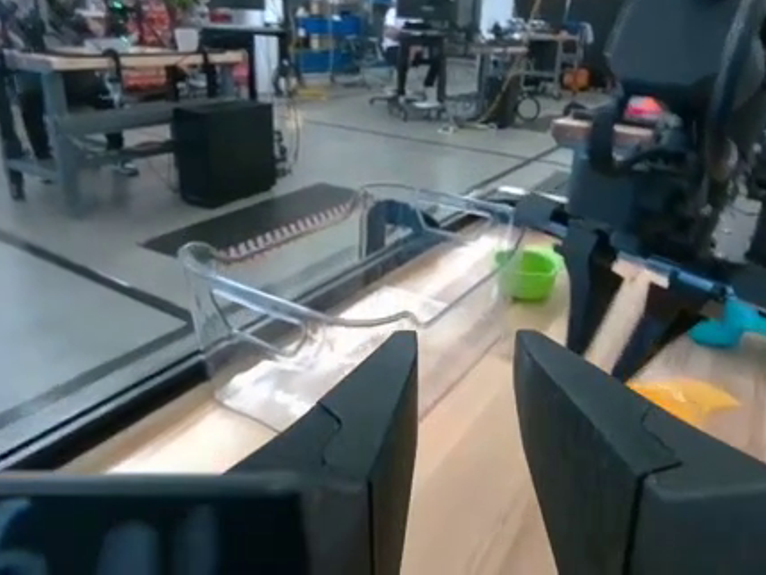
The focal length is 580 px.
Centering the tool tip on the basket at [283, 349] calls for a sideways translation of 9.5 cm left.
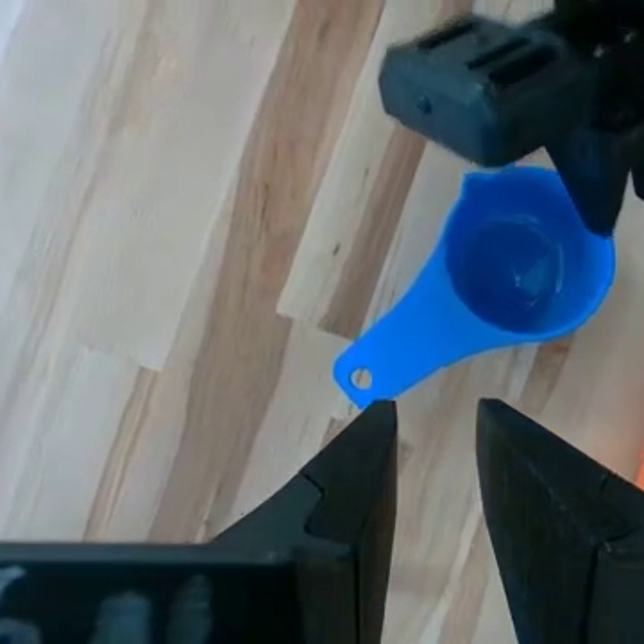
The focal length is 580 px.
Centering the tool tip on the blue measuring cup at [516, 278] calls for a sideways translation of 5.1 cm right.
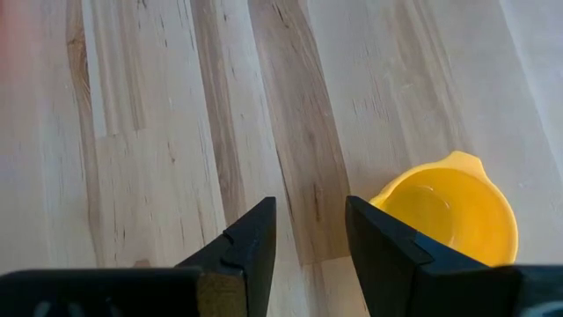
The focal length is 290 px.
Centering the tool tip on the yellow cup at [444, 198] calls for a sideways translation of 9.1 cm right.
